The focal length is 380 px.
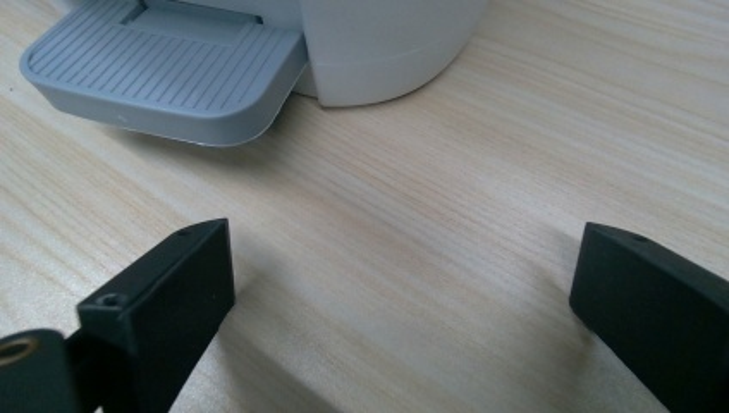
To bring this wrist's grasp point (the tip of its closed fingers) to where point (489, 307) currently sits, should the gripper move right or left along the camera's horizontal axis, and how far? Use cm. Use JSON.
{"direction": "right", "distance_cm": 2.3}

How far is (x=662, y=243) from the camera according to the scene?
0.338ft

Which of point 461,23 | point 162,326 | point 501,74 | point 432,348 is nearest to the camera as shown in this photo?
point 162,326

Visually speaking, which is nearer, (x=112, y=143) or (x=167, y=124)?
(x=167, y=124)

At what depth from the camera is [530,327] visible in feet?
0.304

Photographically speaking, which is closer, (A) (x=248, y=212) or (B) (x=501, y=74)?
(A) (x=248, y=212)

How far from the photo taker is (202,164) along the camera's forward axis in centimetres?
11.7

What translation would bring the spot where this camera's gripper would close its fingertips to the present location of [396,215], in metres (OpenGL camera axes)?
(0.000, 0.004, 0.005)

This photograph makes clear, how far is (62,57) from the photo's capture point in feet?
0.314

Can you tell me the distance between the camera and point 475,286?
98 mm

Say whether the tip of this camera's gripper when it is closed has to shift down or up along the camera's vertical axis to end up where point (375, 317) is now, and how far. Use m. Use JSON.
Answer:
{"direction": "down", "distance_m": 0.021}

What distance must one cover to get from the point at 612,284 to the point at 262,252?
82mm

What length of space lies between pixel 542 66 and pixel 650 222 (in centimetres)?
6.6

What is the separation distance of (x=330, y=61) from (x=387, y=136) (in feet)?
0.099

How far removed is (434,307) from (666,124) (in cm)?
10.1

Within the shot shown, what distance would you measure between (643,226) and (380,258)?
0.076 m

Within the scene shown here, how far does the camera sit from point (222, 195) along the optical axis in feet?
0.365

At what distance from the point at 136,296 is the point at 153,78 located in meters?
0.063

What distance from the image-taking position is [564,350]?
9.0 centimetres

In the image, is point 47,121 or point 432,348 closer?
point 432,348

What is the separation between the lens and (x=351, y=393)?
0.282 ft

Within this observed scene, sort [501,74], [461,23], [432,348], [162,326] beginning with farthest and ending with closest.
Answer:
[501,74] → [461,23] → [432,348] → [162,326]

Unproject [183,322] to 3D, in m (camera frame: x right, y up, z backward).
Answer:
(-0.031, -0.020, -0.064)

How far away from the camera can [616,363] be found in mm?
89

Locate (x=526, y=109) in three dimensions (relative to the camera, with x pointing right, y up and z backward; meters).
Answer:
(0.055, 0.033, -0.126)

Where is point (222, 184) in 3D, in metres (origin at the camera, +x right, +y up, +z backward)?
(-0.043, 0.006, -0.113)

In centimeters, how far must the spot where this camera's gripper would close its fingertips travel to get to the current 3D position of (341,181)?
2.1
